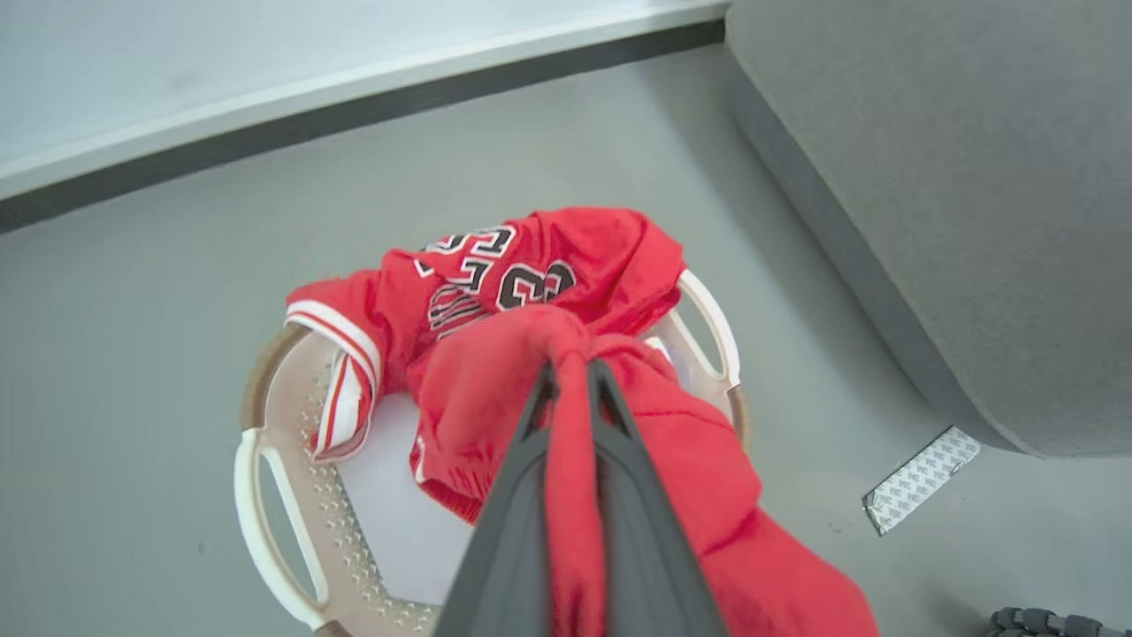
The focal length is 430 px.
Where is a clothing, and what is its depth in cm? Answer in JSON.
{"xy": [587, 259], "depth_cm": 32.7}
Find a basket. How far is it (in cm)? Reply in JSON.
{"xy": [351, 609], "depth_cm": 24.9}
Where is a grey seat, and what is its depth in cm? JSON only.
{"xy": [933, 111], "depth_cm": 32.2}
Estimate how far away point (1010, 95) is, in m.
0.28
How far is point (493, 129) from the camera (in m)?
0.52
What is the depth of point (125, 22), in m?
0.31
